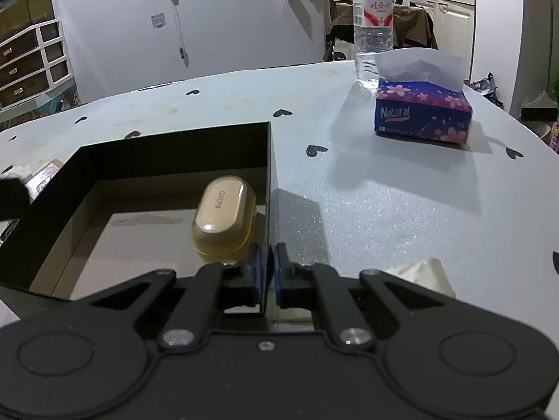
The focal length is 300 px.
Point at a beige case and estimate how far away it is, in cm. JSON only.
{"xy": [224, 214], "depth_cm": 20.2}
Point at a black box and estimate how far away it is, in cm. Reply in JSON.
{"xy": [178, 147], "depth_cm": 26.3}
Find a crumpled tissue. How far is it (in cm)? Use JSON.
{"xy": [427, 273], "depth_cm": 17.2}
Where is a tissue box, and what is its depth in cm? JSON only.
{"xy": [422, 111], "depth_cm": 30.2}
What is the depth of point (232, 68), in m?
1.175
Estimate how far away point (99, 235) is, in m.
0.250
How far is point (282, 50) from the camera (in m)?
1.147
